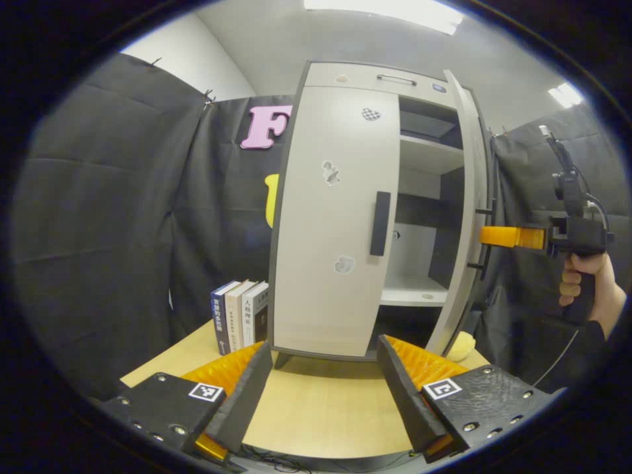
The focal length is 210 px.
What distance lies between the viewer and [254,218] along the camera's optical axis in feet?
3.155

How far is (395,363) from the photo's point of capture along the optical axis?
96 millimetres

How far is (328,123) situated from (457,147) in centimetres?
44.0

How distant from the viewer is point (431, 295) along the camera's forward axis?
1.709 ft

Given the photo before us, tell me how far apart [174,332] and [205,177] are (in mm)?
1002

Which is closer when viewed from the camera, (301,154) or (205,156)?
(301,154)

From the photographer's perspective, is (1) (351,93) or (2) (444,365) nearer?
(2) (444,365)

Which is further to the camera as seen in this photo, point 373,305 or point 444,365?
point 373,305

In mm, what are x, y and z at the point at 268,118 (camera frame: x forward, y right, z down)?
(967, -262, -736)

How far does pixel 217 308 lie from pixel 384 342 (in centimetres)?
56.1

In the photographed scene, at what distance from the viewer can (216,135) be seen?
967 mm

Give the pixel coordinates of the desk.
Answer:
[322,415]

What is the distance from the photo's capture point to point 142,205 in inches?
27.91

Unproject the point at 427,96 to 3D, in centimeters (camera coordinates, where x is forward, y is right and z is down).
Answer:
(40.5, 31.3, -45.7)

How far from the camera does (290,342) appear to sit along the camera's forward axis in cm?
50.3

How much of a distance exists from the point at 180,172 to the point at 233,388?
3.858 ft

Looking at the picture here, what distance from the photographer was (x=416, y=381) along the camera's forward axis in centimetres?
7.6

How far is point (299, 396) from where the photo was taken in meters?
0.426
